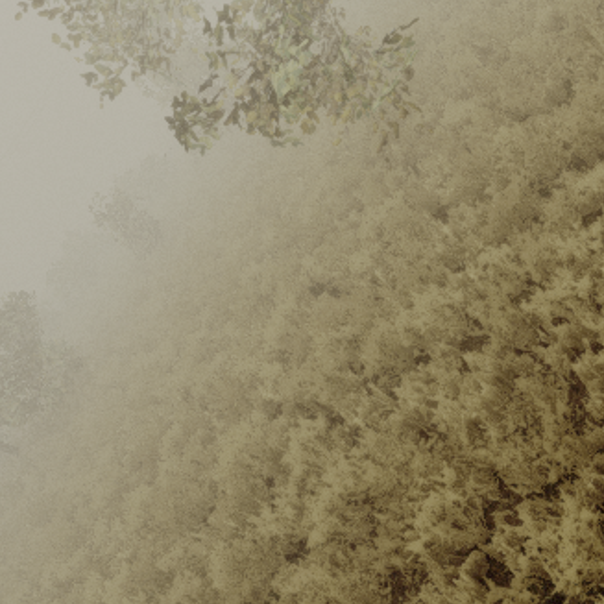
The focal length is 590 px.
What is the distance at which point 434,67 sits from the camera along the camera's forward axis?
10081 millimetres

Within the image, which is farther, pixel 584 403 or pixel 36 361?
pixel 36 361

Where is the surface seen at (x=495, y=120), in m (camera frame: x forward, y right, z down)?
(7.68, 2.60, -2.46)

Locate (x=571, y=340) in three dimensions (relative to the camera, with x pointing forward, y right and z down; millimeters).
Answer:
(4833, 2160, 276)

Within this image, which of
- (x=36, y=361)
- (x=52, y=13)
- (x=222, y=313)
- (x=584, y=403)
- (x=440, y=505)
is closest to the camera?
(x=584, y=403)

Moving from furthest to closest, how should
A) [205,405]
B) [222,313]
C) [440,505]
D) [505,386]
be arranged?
[222,313] → [205,405] → [505,386] → [440,505]

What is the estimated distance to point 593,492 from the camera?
13.5 feet

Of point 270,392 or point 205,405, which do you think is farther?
point 205,405

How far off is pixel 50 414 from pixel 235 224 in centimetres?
854

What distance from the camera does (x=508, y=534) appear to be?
4.39 meters

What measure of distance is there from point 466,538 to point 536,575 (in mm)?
512

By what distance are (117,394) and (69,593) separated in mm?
5548

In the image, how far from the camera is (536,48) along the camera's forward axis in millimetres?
7029

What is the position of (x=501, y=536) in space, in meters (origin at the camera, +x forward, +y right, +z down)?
(4.38, 1.39, 1.59)

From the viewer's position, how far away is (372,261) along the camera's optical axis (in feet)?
26.0

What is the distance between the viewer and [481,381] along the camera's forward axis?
16.9 ft

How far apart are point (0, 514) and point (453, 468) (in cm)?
1709

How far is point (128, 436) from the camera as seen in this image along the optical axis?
12.6 m

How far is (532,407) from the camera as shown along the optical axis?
457cm

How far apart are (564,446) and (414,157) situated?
20.4 feet

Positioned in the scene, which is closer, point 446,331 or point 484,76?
point 446,331

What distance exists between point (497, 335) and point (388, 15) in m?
12.4

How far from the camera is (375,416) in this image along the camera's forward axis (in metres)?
6.31
